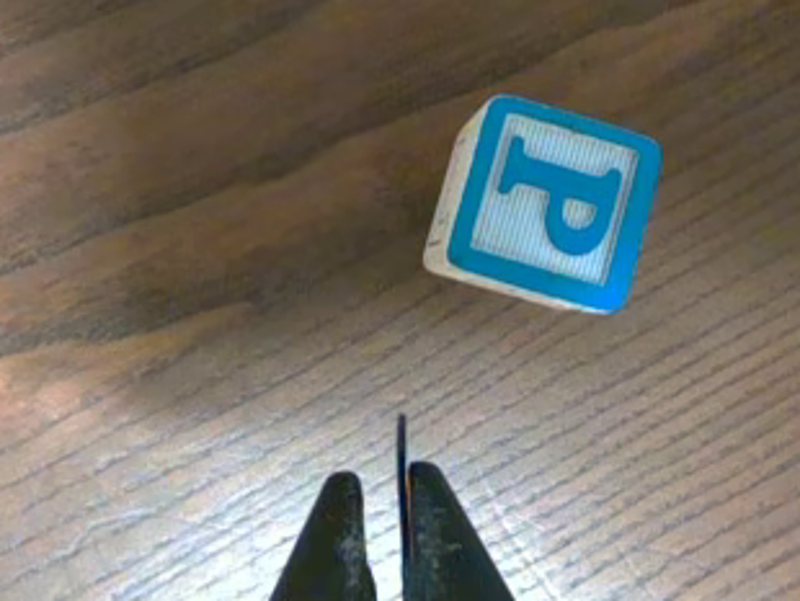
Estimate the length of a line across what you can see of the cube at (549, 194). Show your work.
Physical size ≈ 3.0 cm
Opposite edges: (520, 295), (572, 114)
Size in the image = sqrt((572 - 520)^2 + (295 - 114)^2) = 188 px
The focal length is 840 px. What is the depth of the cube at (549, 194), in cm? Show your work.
Depth = focal length * physical size / size in the image = 840 * 3.0 / 188 = 13.4 cm
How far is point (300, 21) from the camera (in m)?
0.17
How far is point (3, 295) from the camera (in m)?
0.16
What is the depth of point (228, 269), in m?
0.16
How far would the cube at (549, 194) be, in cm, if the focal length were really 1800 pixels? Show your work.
Depth = focal length * physical size / size in the image = 1800 * 3.0 / 188 = 28.7 cm
